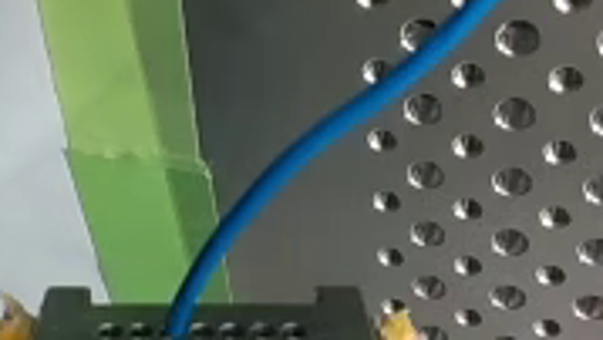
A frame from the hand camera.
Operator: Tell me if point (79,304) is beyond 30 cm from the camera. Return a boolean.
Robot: false
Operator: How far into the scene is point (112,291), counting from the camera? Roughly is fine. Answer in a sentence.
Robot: The camera sees point (112,291) at a depth of 33 cm.
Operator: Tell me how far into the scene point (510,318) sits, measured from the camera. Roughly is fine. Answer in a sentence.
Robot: From the lens, point (510,318) is about 28 cm away.
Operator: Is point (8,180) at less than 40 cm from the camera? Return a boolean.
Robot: true
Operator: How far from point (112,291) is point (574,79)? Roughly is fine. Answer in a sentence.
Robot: The vector from point (574,79) to point (112,291) has a length of 16 cm.
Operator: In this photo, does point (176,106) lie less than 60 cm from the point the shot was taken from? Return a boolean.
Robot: true
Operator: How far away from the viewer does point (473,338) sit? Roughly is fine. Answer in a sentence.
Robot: The distance between the lens and point (473,338) is 29 cm.
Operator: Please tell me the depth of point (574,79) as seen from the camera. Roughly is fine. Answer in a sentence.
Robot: Judging by eye, point (574,79) is 23 cm from the camera.
